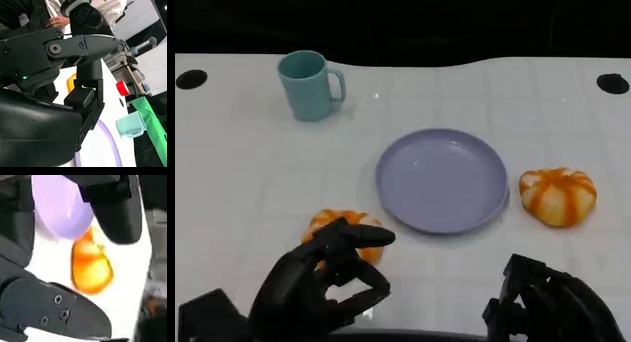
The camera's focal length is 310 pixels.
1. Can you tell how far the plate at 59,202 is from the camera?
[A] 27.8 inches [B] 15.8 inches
B
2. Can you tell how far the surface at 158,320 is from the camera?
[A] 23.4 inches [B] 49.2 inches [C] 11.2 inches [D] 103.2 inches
D
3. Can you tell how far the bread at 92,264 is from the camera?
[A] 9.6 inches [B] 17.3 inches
B
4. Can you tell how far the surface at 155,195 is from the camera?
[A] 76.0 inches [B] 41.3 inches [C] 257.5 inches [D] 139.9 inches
B
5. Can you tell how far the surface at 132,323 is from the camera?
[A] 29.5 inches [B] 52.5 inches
A
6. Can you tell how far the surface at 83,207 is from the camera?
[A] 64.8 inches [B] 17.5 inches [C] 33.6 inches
B
